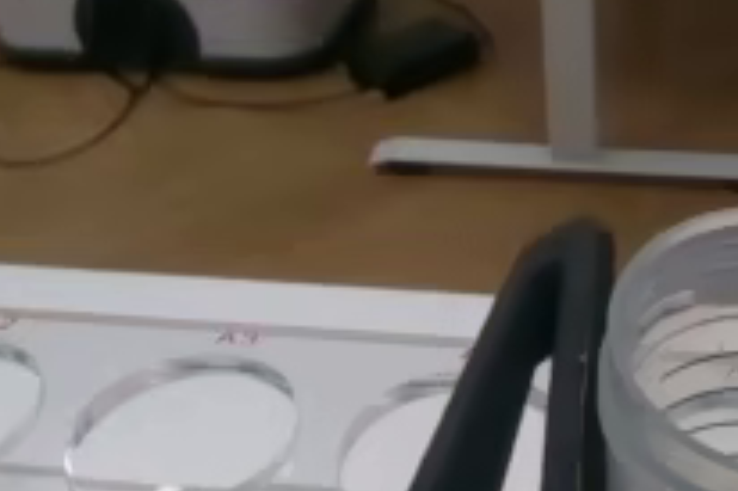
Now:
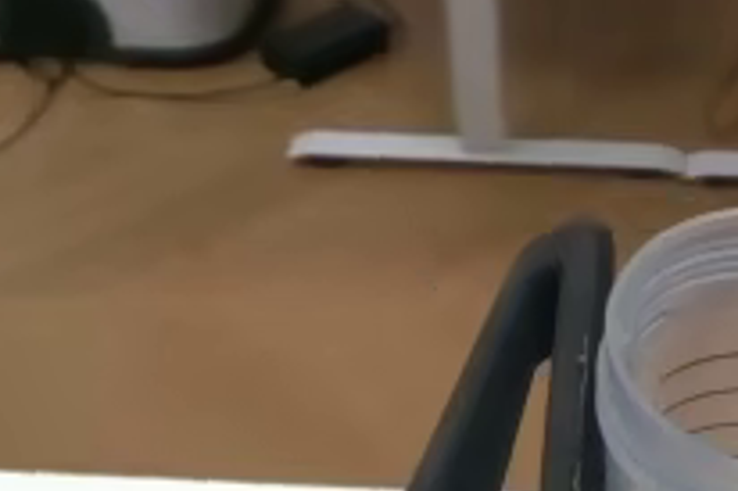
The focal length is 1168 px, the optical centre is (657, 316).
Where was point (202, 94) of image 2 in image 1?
[286, 105]
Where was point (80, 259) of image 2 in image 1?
[152, 259]
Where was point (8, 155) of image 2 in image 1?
[88, 158]
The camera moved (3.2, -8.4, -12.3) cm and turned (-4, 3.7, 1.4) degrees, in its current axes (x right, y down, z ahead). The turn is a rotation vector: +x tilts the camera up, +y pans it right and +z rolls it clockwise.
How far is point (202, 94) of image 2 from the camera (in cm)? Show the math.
In image 1: (286, 105)
Lens distortion: small
Corrected for the turn = (286, 105) rotated by (4, -3.7, -1.4) degrees = (188, 24)
Parallax in y = 24 - 94 = -70 px
Pixels from centre = 24 - 316 = -292 px
Depth = (focal length × move down - pixels from centre × move ahead) / parallax = (1168 × (-8.4) - (-292) × (-12.3)) / (-70) = (-9811.2 - 3591.6) / (-70) = -13402.8 / (-70) = 191.5 cm
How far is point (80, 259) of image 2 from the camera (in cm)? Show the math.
In image 1: (152, 259)
Lens distortion: small
Corrected for the turn = (152, 259) rotated by (4, -3.7, -1.4) degrees = (54, 188)
Parallax in y = 188 - 259 = -71 px
Pixels from centre = 188 - 316 = -128 px
Depth = (focal length × move down - pixels from centre × move ahead) / parallax = (1168 × (-8.4) - (-128) × (-12.3)) / (-71) = (-9811.2 - 1574.4) / (-71) = -11385.6 / (-71) = 160.4 cm
